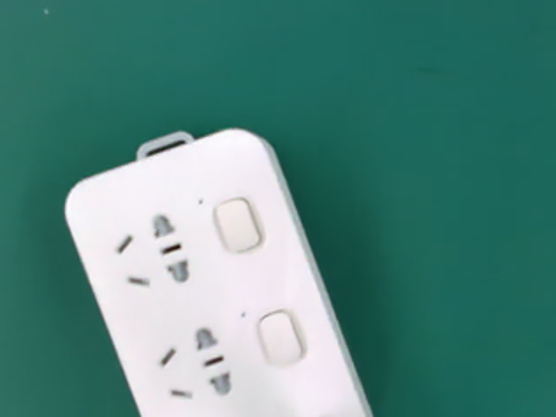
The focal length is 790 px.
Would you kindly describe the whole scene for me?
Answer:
A white power strip lies at an angle on a plain green surface, running out of view at the bottom of the photo. Two groups of socket openings and two switches are visible on it, and a small loop sticks out from its top end. The rest of the surface is mostly empty.
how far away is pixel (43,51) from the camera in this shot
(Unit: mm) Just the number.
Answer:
320
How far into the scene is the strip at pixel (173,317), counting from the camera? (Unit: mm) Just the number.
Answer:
285
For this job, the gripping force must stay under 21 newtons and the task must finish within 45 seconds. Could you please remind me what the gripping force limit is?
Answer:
21 newtons
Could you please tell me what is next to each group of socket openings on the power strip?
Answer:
A rocker switch
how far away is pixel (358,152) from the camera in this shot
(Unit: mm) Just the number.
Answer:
306
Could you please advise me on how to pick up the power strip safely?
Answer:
Grip it firmly by its outer sides, keeping clear of the socket openings and switches.
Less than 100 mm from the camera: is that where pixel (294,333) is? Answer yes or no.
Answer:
No.
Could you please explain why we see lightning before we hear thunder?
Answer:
Light travels through air much faster than sound does.
